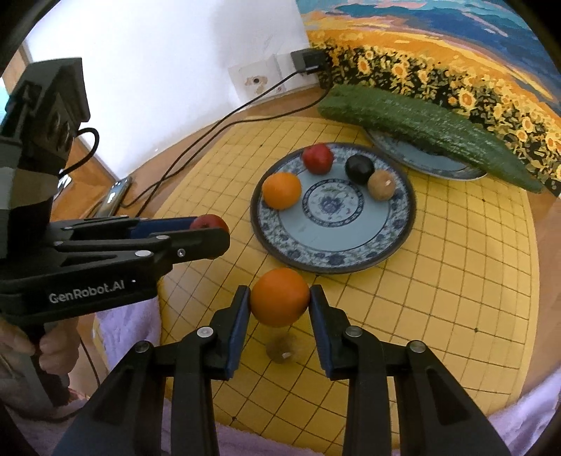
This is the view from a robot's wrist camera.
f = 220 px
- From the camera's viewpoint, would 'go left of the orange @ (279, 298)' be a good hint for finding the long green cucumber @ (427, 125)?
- no
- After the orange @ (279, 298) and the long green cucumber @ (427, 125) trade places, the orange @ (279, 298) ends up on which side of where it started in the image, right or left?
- right
